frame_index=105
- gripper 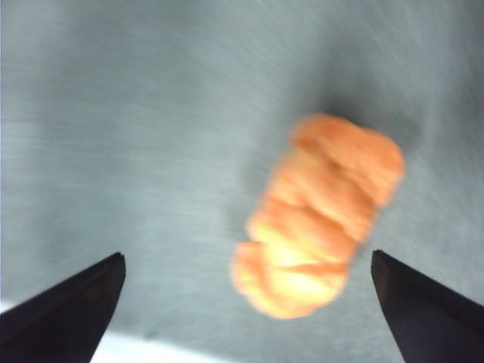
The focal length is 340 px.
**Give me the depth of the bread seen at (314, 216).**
Around 165 millimeters.

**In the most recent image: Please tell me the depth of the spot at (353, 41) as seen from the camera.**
189 millimeters, roughly.

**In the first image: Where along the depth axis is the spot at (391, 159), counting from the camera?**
Roughly 166 millimeters.

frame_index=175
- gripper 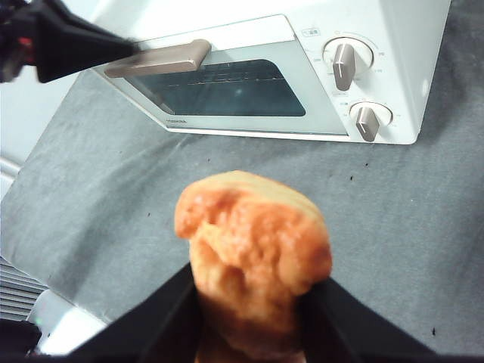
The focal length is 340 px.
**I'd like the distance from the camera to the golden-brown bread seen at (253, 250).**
The golden-brown bread seen at (253, 250) sits about 84 millimeters away.

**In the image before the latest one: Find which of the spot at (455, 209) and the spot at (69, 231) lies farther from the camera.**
The spot at (69, 231), it's more distant.

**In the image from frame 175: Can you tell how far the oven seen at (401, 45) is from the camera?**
It's about 243 millimeters away.

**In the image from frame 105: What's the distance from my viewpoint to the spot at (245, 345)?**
About 228 millimeters from the camera.

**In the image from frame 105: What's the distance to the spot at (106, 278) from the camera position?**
Somewhere near 108 millimeters.

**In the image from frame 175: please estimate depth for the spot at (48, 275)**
571 millimeters from the camera.

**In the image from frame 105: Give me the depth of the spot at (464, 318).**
About 77 millimeters.

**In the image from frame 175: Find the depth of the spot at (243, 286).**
That's 85 millimeters.

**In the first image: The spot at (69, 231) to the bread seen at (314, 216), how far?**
About 206 millimeters apart.

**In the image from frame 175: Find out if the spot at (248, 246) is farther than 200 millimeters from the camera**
no

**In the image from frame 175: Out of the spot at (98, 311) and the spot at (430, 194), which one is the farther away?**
Looks like the spot at (98, 311).

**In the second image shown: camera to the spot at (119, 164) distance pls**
Maybe 613 millimeters.

